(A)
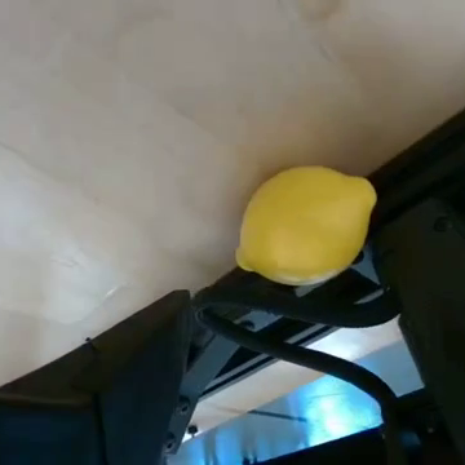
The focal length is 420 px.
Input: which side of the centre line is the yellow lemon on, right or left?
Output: right
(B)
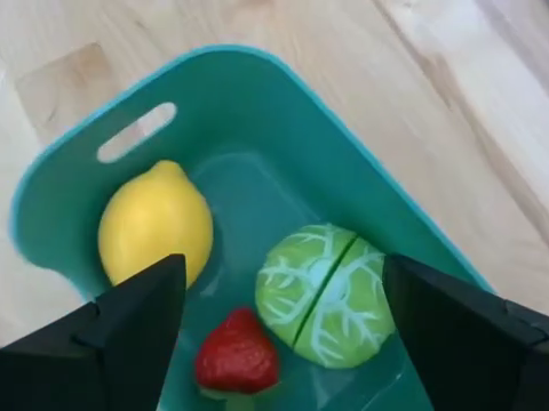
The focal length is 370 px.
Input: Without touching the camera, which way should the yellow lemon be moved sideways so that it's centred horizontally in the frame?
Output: right
